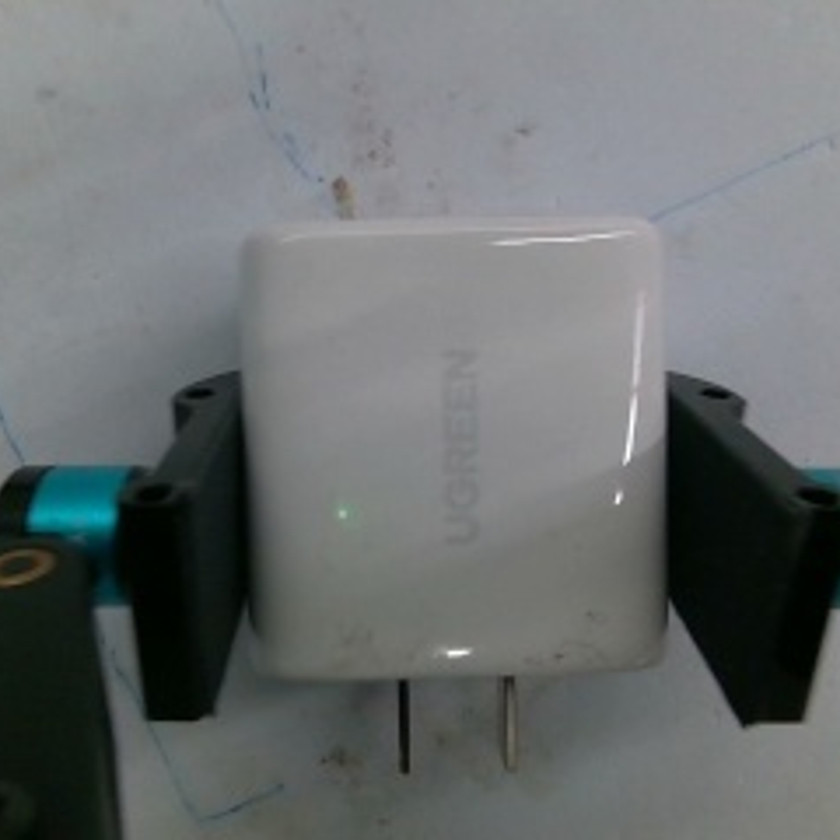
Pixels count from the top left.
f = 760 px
open gripper how much for the small white boxy charger plug?
[A] 1.0 cm [B] 4.3 cm [C] 2.0 cm [D] 0.5 cm
Answer:
B
Estimate the camera's range to the small white boxy charger plug.
[A] 1.6 cm [B] 3.5 cm [C] 16.5 cm [D] 7.6 cm
Answer:
D
